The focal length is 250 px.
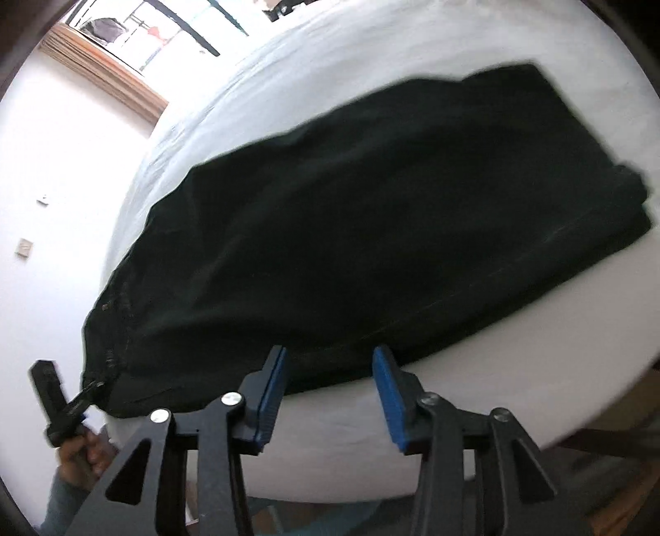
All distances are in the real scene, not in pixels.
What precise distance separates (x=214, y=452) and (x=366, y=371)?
11.8 centimetres

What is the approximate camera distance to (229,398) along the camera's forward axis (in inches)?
2.84

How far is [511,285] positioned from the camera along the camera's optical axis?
129mm

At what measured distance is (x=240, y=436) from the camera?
6.0 centimetres

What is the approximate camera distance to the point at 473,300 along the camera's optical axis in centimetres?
13.6

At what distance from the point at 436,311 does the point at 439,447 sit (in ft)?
0.33

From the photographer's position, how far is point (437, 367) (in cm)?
13.7

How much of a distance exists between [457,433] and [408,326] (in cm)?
9.3

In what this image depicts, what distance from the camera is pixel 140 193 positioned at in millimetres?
440

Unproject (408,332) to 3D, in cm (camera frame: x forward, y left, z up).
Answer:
(14.6, -4.8, -3.0)

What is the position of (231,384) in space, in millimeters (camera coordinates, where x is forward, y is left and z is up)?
(170, 73, -76)

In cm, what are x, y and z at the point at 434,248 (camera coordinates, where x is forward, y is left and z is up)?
(14.8, -6.6, 2.1)

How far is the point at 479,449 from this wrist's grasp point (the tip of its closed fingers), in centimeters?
8.8

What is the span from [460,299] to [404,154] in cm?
11.6

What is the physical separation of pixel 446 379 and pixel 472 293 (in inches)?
2.12

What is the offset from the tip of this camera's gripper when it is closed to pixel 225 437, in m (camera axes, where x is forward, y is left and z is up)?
(-0.074, 0.029, -0.005)

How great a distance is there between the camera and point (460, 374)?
129 mm

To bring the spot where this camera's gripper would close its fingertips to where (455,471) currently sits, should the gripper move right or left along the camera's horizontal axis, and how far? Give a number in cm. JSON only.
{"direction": "right", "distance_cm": 3.0}

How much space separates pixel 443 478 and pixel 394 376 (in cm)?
4.9

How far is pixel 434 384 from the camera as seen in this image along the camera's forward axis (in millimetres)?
133
